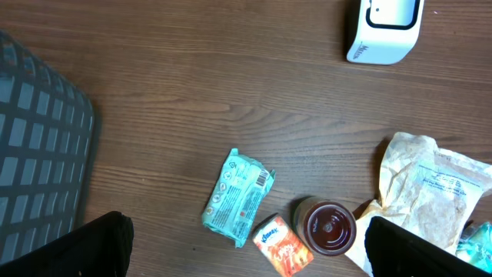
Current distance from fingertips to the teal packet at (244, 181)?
Estimated at 27.3cm.
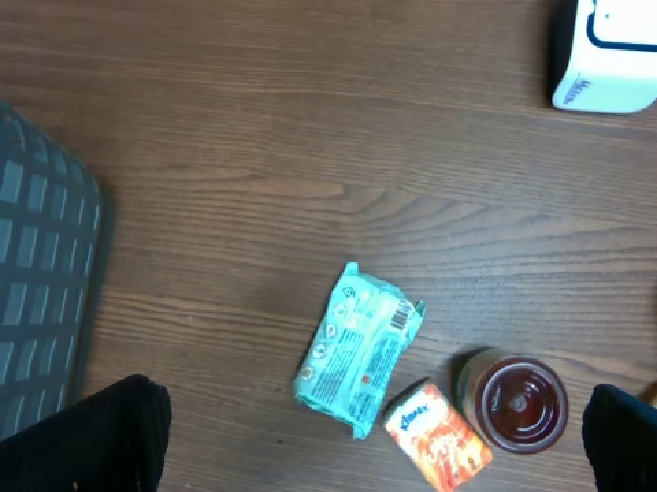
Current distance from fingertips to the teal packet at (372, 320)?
Estimated at 27.2cm.
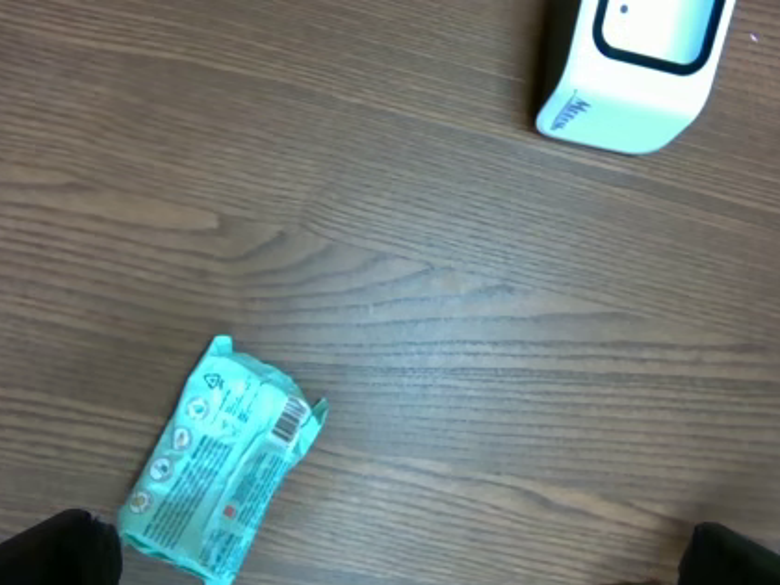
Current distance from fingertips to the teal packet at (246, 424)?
Estimated at 25.2cm.
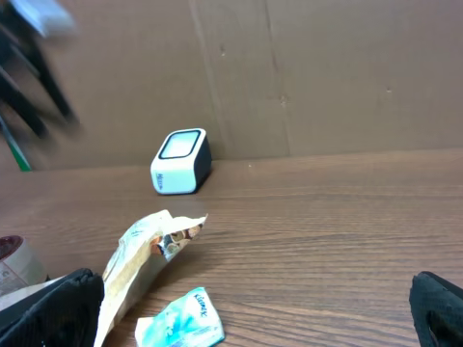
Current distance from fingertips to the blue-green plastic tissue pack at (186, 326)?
Estimated at 22.6cm.
